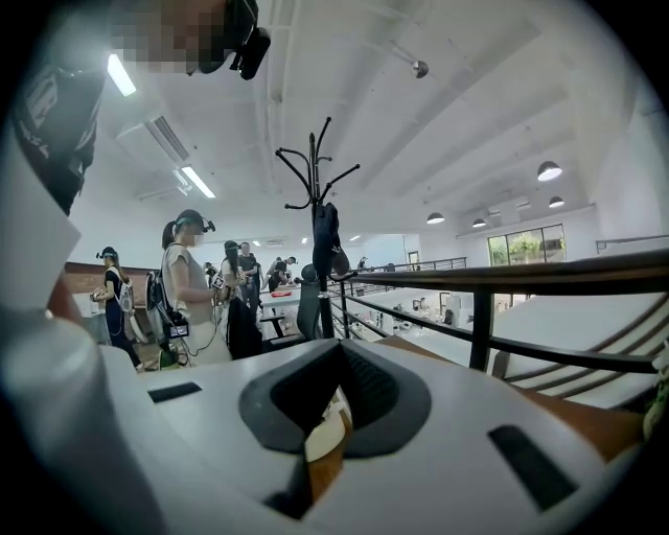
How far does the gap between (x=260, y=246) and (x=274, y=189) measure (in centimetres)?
169.3

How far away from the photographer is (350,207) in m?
4.488

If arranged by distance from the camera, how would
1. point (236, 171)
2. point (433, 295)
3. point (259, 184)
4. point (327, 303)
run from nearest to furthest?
point (327, 303)
point (236, 171)
point (259, 184)
point (433, 295)

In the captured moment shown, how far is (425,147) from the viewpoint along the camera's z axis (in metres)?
2.820

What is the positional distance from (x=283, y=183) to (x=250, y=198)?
1074mm

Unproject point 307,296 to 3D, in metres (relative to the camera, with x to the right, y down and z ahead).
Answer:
(-0.281, 0.296, 1.419)

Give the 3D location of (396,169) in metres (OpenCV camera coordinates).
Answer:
(1.530, -2.482, 3.672)

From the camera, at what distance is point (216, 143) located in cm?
198.2

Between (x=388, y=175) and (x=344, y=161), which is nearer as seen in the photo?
(x=344, y=161)

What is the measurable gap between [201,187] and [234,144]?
1029 mm

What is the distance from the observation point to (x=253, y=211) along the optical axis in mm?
3951

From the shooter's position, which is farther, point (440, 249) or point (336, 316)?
point (440, 249)

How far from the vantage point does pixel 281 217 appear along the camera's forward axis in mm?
4197

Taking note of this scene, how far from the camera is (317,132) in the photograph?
2388 millimetres

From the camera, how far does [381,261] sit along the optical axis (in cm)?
538.9

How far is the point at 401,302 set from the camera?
485.9 cm

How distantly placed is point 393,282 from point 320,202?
54.6cm

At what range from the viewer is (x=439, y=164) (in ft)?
10.819

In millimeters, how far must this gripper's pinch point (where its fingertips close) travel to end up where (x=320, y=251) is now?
456

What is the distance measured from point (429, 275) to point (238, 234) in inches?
186.98

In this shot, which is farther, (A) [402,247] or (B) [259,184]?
(A) [402,247]

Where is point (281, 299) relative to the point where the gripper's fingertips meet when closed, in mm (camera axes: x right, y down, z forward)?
(-759, 426, 1934)

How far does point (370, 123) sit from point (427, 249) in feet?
14.330

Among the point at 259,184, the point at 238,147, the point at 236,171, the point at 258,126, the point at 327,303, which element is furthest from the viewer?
the point at 259,184

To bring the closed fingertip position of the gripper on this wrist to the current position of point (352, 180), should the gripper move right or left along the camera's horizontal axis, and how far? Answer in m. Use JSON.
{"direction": "right", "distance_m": 0.410}

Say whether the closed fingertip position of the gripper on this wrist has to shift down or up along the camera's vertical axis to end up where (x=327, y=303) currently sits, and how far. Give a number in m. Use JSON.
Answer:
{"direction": "down", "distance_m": 0.102}

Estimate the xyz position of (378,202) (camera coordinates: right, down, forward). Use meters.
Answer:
(1.255, -1.922, 4.651)
